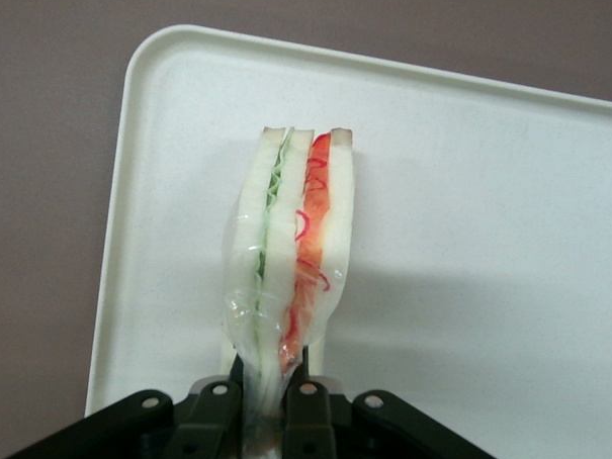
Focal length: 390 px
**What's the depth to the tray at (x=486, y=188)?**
23.6 cm

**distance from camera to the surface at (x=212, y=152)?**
22.7 cm

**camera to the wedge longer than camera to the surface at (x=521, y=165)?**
no

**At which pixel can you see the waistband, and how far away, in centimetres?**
not found

